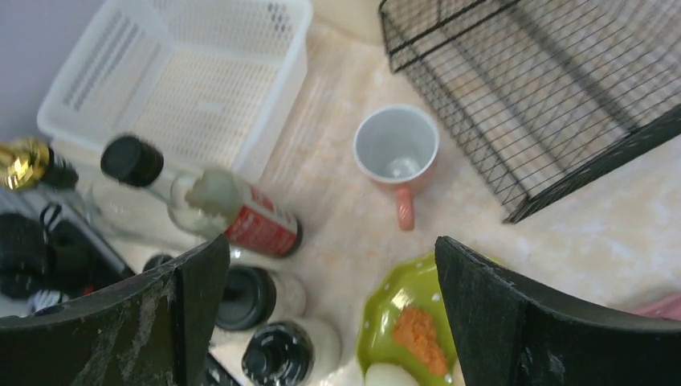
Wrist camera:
**Shifting the mug which way, right or left in the camera view, would widen the horizontal gap between it and the black cap near 131,162?**
right

**If I poke the black cap near 131,162 on its right side, will it slide toward the centre of the photo?**
no

**If this scene were split into depth-ordered layers for compositing, would the layer for the black cap near 131,162 sit below the layer for the mug?**
no

**Advising a photographer using on-camera flash on two matching objects: which risks being underexposed, the mug or the black cap near 131,162?**
the mug

